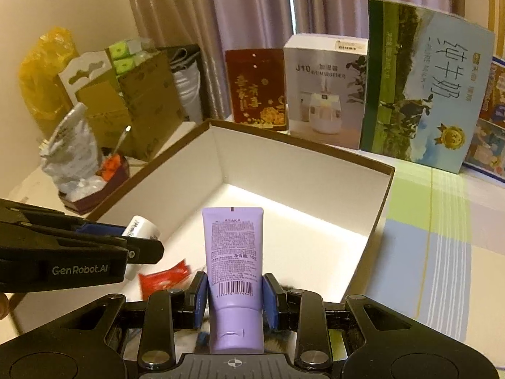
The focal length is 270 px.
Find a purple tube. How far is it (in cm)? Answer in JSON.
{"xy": [234, 231], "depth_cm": 15.2}
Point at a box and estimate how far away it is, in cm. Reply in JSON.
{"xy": [324, 67], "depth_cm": 35.8}
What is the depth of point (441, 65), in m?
0.256
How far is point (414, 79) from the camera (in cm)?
29.7
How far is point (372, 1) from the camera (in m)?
0.242
